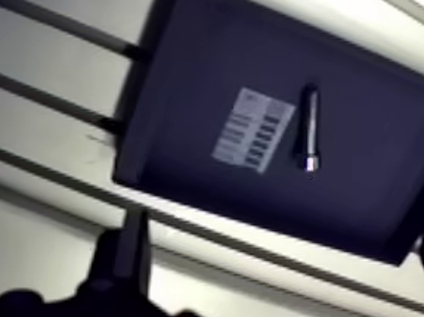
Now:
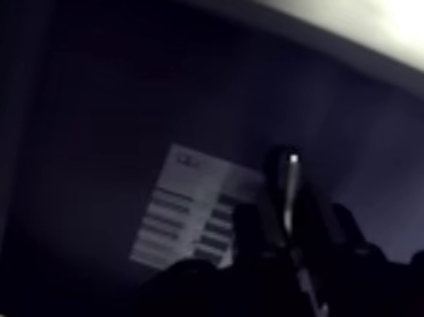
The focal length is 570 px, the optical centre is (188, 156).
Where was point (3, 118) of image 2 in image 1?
[167, 71]
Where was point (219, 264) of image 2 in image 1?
[261, 159]
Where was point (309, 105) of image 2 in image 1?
[312, 67]
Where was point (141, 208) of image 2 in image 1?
[221, 124]
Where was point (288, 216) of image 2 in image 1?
[304, 123]
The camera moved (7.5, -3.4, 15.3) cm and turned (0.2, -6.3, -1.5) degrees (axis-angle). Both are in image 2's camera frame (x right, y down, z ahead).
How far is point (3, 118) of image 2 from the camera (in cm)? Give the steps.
Match in image 1: (167, 71)
Lens distortion: too large to triangulate
Depth by eye ≈ 15.3 cm
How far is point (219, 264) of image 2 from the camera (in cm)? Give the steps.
Match in image 1: (261, 159)
Lens distortion: small
Without the rotation = (261, 159) rotated by (-0.2, 6.3, 1.5) degrees = (326, 164)
Parallax in x = 326 - 219 = 107 px
Pixels from centre = 326 - 188 = 138 px
Depth = (focal length · move right - pixels from centre · move ahead) / parallax = (570 · 7.5 - 138 · 15.3) / 107 = (4275 - 2111.4) / 107 = 2163.6 / 107 = 20.2 cm
